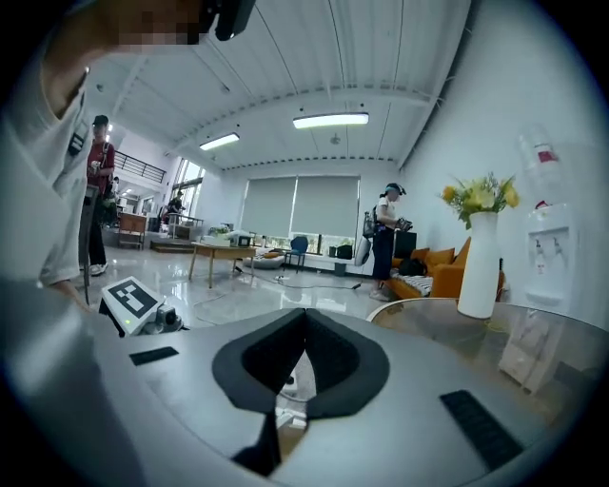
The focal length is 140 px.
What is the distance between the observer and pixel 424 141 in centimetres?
178.3

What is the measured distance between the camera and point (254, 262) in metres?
2.865

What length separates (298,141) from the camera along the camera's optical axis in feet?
9.642

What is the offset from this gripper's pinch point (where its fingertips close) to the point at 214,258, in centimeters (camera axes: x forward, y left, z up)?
(132.5, 100.3, -16.6)

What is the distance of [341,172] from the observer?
3.548 metres

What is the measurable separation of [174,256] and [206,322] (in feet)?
9.579

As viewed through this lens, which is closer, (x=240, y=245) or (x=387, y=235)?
(x=387, y=235)

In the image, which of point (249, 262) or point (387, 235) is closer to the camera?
point (387, 235)

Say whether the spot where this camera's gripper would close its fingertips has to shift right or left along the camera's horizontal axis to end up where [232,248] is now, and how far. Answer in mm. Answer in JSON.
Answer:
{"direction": "left", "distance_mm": 904}

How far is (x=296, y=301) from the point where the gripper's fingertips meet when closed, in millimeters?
1447

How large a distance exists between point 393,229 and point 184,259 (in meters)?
3.762

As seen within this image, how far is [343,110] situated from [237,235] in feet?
8.633

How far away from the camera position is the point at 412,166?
2405 millimetres

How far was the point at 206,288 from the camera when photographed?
51.85 inches

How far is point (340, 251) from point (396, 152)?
2.673 meters

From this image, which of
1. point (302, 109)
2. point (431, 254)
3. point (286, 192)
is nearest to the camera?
point (431, 254)

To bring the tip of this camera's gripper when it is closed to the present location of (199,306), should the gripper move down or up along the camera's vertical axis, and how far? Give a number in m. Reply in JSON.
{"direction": "down", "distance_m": 0.481}

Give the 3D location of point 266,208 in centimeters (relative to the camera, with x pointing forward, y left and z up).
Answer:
(418.4, 117.4, 88.7)

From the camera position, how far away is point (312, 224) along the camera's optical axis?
3.758 meters

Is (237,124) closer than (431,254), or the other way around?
(431,254)

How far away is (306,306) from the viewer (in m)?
1.310

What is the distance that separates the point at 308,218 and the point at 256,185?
6.900 ft

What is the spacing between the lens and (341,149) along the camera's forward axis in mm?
3043

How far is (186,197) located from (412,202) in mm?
7302

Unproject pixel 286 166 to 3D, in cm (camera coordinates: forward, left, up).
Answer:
(383.2, 54.9, 202.8)

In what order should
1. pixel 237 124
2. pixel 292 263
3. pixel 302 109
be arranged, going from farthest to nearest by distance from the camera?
pixel 292 263 → pixel 237 124 → pixel 302 109

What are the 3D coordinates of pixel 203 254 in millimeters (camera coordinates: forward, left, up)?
(1479, 1206, -188)
